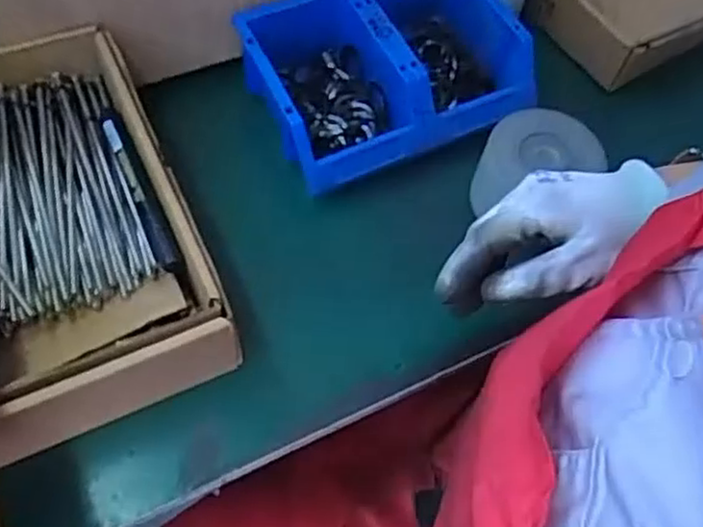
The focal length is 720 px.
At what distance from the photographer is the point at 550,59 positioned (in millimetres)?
644

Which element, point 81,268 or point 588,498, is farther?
point 81,268

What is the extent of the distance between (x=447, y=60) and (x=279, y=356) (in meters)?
0.306

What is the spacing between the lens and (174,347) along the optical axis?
417 millimetres

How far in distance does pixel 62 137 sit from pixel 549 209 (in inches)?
13.46

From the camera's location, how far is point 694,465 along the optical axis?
0.789ft

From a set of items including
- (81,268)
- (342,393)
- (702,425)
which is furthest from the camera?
(342,393)

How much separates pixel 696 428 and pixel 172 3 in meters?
0.465

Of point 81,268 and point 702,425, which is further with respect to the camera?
point 81,268

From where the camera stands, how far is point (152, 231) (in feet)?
1.527

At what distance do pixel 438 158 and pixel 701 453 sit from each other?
371 millimetres

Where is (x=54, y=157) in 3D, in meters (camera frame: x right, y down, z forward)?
(-0.211, -0.075, 0.499)

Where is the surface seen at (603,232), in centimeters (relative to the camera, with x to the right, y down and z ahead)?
(14.0, -1.8, 40.5)

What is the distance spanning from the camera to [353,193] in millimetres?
555

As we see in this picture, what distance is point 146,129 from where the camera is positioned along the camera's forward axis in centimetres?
48.3

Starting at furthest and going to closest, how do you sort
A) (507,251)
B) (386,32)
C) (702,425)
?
(386,32) > (507,251) > (702,425)

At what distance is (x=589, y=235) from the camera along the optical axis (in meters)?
0.407

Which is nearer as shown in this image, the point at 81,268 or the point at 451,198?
the point at 81,268

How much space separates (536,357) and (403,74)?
0.283 m

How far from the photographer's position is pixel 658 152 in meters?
0.647

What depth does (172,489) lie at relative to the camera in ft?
1.534

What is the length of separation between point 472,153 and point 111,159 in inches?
11.02

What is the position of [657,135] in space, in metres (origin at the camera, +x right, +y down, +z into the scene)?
(0.270, -0.114, 0.645)
